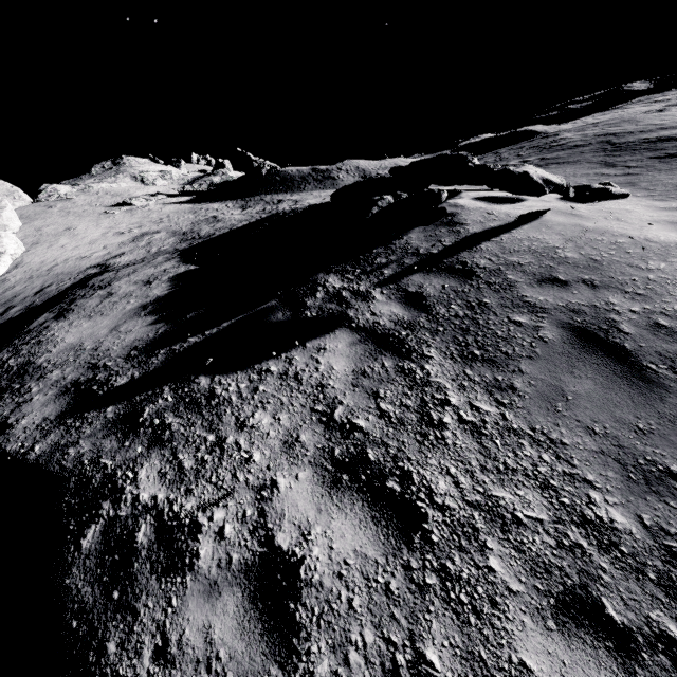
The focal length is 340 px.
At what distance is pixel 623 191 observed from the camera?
7.75 metres

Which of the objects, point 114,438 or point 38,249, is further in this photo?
point 38,249

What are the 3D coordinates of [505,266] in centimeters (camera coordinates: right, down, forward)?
(274, -119, 556)

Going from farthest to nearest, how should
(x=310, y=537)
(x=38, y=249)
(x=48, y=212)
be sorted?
(x=48, y=212)
(x=38, y=249)
(x=310, y=537)

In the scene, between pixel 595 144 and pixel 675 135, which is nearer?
pixel 675 135

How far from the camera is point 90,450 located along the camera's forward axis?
11.1 ft

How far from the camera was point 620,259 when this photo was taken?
507cm

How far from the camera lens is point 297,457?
10.4ft

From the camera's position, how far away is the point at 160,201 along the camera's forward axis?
126ft

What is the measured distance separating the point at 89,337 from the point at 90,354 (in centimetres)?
106

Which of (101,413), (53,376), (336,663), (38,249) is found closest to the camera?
(336,663)

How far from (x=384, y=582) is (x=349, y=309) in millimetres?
3642

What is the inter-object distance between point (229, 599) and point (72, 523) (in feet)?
5.05

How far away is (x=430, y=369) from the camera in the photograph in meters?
4.07

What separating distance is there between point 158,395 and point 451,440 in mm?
3275

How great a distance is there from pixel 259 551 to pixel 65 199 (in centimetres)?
5104

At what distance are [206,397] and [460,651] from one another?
3.13 m

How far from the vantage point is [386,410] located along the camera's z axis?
3.58 m

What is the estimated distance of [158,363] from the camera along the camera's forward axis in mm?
4762

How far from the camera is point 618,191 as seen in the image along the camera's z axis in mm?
7730

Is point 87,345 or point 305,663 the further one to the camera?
point 87,345

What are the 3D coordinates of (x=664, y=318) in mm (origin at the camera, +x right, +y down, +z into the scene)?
(3890, -233, 4035)

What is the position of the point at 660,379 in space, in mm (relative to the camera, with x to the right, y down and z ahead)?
(3282, 415, 3449)
